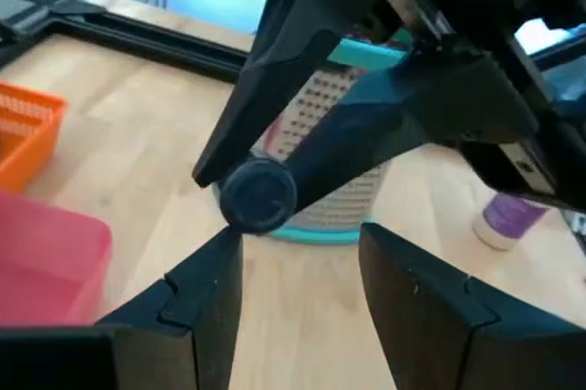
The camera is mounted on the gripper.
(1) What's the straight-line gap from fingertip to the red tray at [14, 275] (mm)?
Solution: approx. 281mm
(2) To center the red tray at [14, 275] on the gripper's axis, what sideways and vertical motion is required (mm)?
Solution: left by 193mm, down by 125mm
